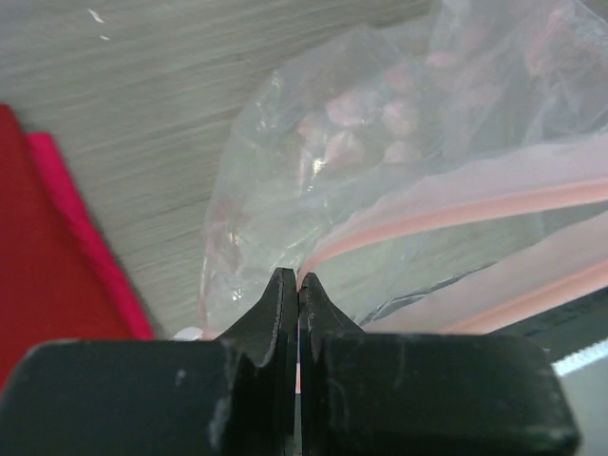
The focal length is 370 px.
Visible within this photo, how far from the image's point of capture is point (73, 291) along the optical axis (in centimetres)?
29.9

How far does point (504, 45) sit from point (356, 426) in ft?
1.521

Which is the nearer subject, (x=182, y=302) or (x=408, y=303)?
(x=182, y=302)

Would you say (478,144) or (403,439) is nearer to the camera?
(403,439)

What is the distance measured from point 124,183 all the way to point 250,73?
0.150m

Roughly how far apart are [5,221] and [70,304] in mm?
80

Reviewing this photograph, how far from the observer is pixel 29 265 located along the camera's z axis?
0.290 metres

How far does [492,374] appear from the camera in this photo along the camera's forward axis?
3.2 cm

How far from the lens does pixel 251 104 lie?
343 mm

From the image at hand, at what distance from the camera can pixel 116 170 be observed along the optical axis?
326mm

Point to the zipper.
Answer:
[456, 210]

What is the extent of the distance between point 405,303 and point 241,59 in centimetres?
29.2

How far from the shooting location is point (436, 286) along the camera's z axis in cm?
40.4

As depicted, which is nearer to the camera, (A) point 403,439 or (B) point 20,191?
(A) point 403,439

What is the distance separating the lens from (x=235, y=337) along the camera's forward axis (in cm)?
8.0

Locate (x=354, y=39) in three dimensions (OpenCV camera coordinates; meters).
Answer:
(0.048, -0.183, 0.355)

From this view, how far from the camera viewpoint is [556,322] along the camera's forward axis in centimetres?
43.7

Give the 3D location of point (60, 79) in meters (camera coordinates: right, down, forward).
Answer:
(-0.205, -0.127, 0.309)
